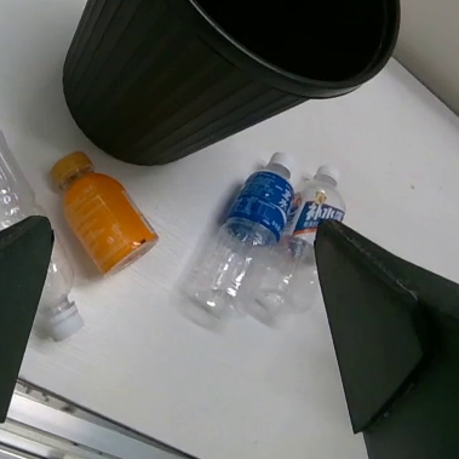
> If this photo were printed on thin paper and viewed through the back against a light, would the blue-labelled bottle at column 248, row 235 appear to the left or right of the white cap at column 68, row 320?
Left.
> If a plan requires the white cap at column 68, row 320 to be left of the gripper in the camera view, is that requirement met?
Yes.
> To line the blue-labelled bottle at column 248, row 235 up vertically with the orange bottle at column 105, row 221 in the picture, must the blue-labelled bottle at column 248, row 235 slide to the left?
Yes.
